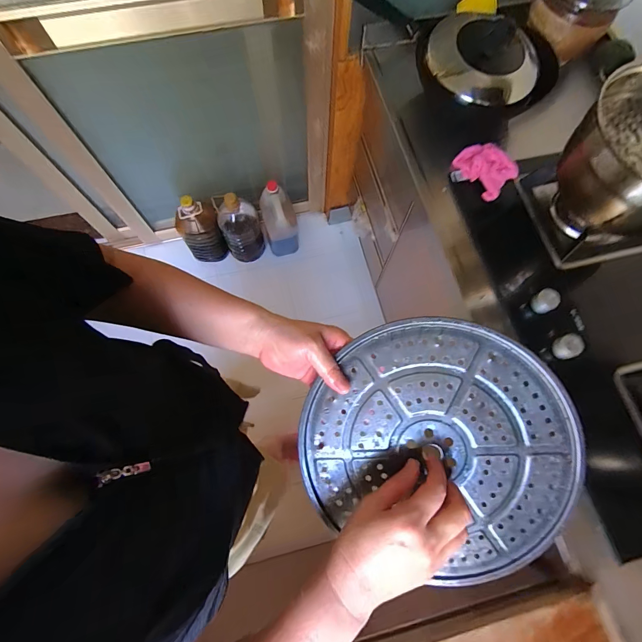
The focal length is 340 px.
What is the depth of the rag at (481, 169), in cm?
74.4
